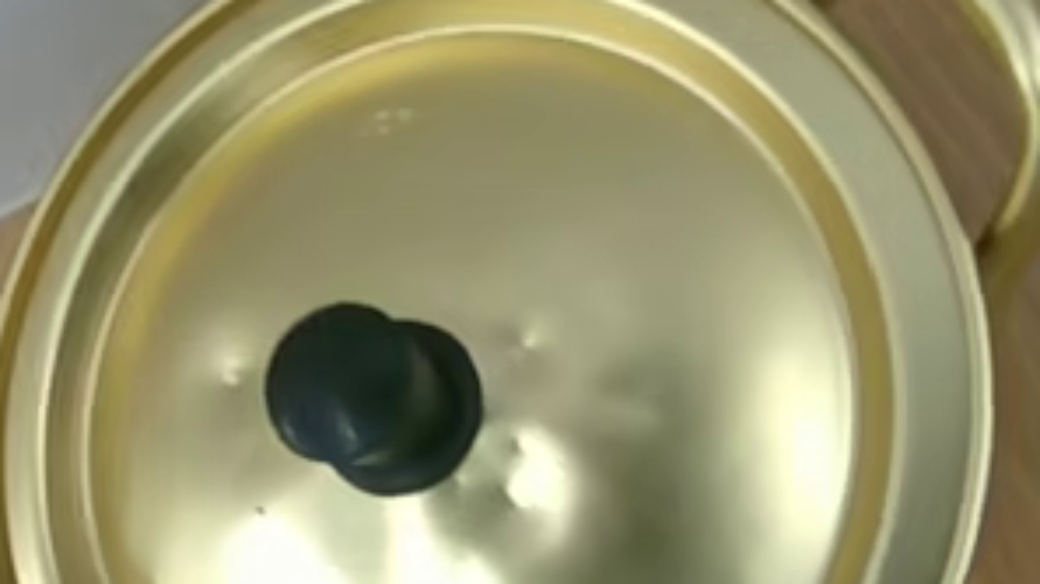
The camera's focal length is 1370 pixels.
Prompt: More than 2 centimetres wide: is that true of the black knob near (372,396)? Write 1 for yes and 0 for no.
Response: 1

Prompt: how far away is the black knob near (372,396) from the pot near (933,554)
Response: 8.0 centimetres

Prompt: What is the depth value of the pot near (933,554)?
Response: 18.6 centimetres

